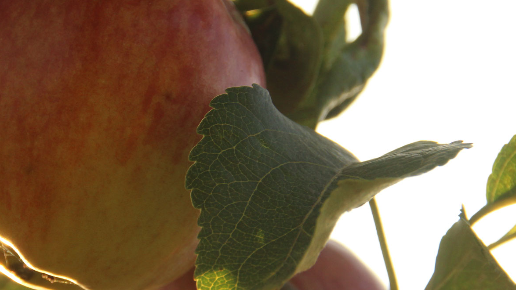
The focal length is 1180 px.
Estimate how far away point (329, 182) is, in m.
0.222
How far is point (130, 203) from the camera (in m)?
0.230
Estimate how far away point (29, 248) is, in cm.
23.4
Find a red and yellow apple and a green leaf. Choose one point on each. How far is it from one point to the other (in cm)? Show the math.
Red and yellow apple: pixel (85, 109), depth ≈ 22.8 cm
Green leaf: pixel (276, 193), depth ≈ 22.4 cm
Difference across the image ≈ 4.0 cm
Depth difference = 22.8 - 22.4 = 0.4 cm
Straight-line distance = √(difference across the image² + depth difference²) = √(4.0² + 0.4²) = 4.0 cm
